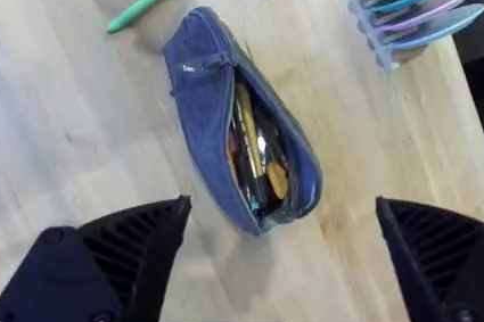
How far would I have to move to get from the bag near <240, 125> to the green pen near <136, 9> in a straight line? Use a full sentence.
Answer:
In the real scene, the bag near <240, 125> and the green pen near <136, 9> are separated by 155 mm, point to point.
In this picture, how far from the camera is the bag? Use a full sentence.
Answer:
From the lens, the bag is about 432 mm away.
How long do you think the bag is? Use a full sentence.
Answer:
The overall length of the bag works out to 231 mm.
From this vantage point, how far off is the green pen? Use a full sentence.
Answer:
The camera is separated from the green pen by 417 mm.
